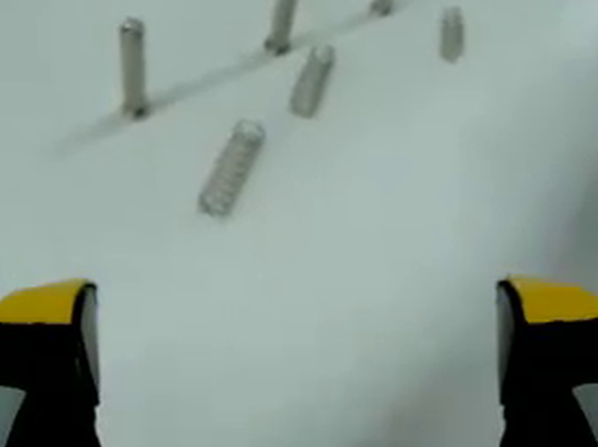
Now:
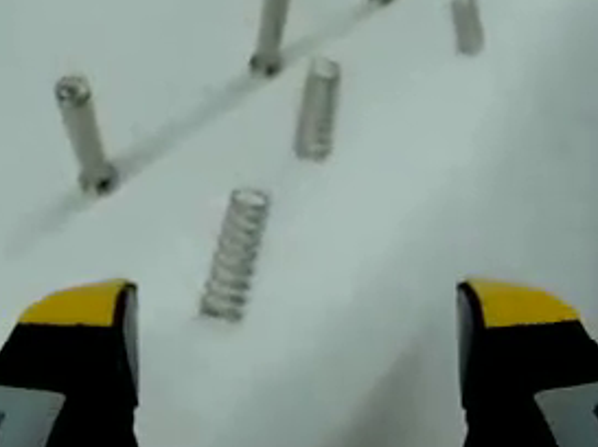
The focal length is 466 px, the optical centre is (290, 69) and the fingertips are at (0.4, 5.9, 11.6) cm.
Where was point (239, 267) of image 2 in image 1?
[232, 182]
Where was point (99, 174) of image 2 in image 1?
[137, 104]
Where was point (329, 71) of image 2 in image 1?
[326, 56]
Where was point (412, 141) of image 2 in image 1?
[388, 115]
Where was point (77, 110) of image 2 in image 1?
[134, 41]
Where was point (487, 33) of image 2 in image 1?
[469, 46]
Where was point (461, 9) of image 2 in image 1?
[447, 24]
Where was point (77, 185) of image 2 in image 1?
[118, 110]
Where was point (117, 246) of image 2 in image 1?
[141, 157]
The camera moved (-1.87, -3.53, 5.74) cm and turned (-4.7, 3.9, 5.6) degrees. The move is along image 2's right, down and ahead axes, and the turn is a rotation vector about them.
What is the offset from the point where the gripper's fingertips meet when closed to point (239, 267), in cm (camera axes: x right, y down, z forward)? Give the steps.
Same point in image 1: (232, 182)
Lens distortion: too large to triangulate
Depth ≈ 16.5 cm
Right of the camera ≈ -1.9 cm
Down from the camera ≈ 7.5 cm
Offset = (right, down, depth) - fingertips = (-1.9, 7.5, 16.5) - (0.4, 5.9, 11.6) = (-2.3, 1.6, 4.9) cm
Between the fingers? no
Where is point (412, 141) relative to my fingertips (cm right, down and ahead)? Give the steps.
Same point in image 1: (388, 115)
Lens distortion: small
With the camera's turn undone = (388, 115) rotated by (4.7, -3.9, -5.6) degrees = (357, 68)
Parallax in y = 68 - 141 = -73 px
Pixels from centre = 68 - 69 = -1 px
Depth = (focal length × move down - pixels from centre × move ahead) / parallax = (466 × (-3.53) - (-1) × 5.74) / (-73) = (-1644.98 - (-5.74)) / (-73) = -1639.24 / (-73) = 22.5 cm
Right of the camera ≈ 6.2 cm
Down from the camera ≈ 3.5 cm
Offset = (right, down, depth) - fingertips = (6.2, 3.5, 22.5) - (0.4, 5.9, 11.6) = (5.8, -2.4, 10.9) cm
Between the fingers? no
